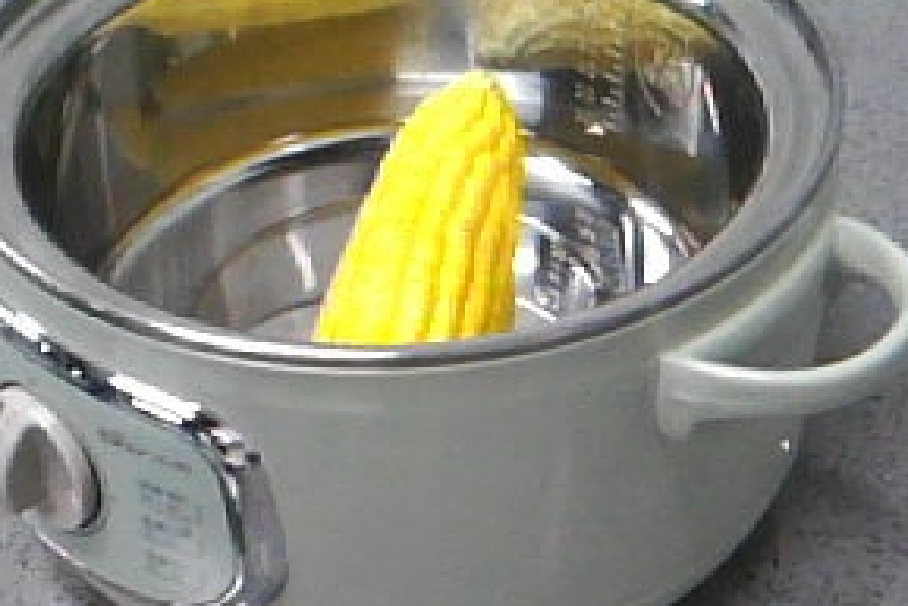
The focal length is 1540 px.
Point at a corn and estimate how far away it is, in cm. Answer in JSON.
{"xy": [428, 265], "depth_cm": 41.9}
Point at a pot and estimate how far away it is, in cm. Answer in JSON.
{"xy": [183, 92], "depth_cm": 49.2}
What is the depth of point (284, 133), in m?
0.517
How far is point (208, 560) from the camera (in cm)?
36.9
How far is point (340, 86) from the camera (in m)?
0.516
